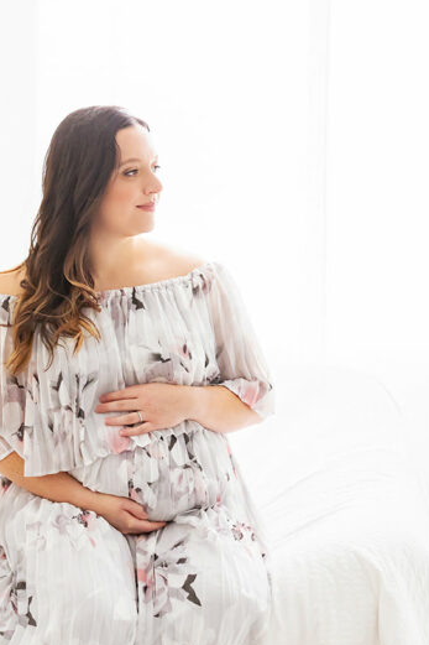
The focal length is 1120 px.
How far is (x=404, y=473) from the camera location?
7.39 feet

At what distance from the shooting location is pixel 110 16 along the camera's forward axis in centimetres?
359

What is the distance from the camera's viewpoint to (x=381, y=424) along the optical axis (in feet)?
8.15

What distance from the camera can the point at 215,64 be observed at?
3.51 metres

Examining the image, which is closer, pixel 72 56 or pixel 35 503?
pixel 35 503

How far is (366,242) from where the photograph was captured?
3478 mm

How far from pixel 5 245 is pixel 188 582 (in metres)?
2.27

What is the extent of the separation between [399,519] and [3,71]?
236 cm

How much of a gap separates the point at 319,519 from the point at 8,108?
2215 mm

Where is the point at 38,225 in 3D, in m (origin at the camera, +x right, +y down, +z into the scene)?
(-0.30, -0.16, 1.87)

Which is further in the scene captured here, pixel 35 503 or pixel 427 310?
pixel 427 310

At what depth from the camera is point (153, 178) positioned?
1842 mm

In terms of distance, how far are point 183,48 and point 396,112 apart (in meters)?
0.69

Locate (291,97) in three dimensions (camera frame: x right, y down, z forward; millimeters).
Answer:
(235, -695, 3490)

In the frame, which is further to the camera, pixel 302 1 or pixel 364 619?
pixel 302 1

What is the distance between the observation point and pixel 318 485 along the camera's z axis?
7.05 ft

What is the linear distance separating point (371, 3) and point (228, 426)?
1921 mm

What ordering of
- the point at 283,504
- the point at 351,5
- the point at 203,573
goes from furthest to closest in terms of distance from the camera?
the point at 351,5, the point at 283,504, the point at 203,573

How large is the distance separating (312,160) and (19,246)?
104cm

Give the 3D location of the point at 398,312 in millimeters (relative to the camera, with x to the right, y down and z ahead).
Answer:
(568, -30, 3498)

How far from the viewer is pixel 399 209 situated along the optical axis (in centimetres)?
344

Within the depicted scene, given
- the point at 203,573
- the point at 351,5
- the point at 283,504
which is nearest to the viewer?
the point at 203,573

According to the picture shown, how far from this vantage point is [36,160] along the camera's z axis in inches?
146
